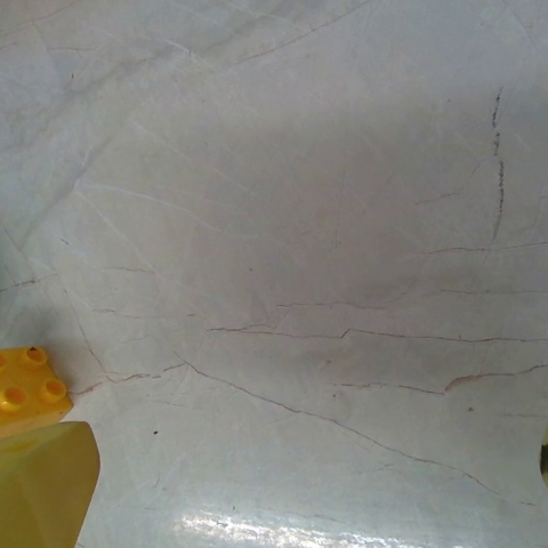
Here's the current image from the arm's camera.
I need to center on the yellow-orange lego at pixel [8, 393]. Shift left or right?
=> left
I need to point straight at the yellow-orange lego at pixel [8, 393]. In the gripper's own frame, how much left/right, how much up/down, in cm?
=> 10.8 to the left; 3.3 down
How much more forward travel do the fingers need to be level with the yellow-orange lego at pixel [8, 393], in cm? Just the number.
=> 5.3
